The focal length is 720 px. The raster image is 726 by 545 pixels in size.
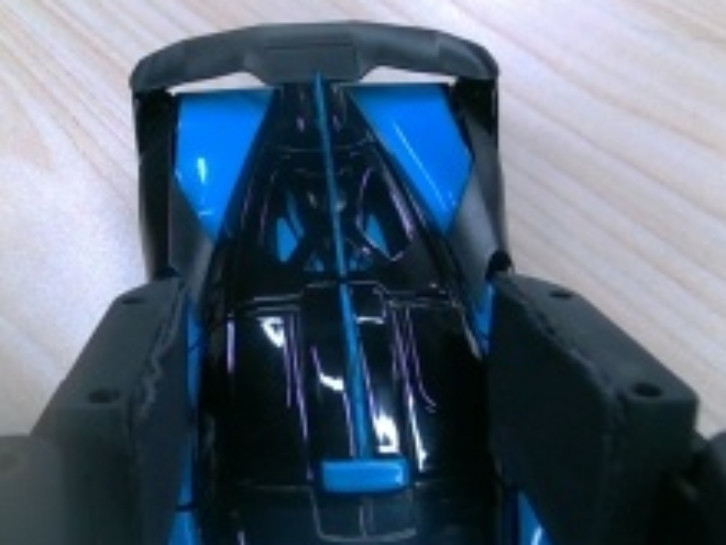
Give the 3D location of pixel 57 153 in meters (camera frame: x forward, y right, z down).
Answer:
(0.161, -0.071, -0.028)

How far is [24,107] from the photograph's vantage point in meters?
0.168

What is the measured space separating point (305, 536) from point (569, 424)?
0.031m

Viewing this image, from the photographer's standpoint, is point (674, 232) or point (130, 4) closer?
point (674, 232)

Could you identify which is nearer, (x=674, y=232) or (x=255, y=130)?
(x=255, y=130)

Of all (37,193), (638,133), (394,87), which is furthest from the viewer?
(638,133)

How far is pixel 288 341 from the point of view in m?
0.089

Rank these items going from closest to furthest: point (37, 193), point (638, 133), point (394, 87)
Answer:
point (394, 87), point (37, 193), point (638, 133)

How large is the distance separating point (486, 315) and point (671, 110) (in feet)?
0.357

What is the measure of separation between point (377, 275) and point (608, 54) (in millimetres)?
125

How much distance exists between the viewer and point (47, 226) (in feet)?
0.491

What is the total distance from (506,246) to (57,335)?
0.285ft

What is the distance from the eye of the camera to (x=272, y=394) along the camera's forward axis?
86 mm

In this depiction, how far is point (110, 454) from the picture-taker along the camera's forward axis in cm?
6.4

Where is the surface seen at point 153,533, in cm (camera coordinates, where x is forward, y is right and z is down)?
(7.0, -2.1, 2.7)

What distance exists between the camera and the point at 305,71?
4.92 inches

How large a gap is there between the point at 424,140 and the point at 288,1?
98mm

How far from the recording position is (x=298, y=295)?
0.093 meters

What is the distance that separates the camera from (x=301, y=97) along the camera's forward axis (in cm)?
12.1

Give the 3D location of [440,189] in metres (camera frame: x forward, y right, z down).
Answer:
(0.113, 0.012, -0.013)

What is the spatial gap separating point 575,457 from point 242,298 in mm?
44

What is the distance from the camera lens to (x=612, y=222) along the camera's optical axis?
161 millimetres

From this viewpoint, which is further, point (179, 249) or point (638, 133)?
point (638, 133)
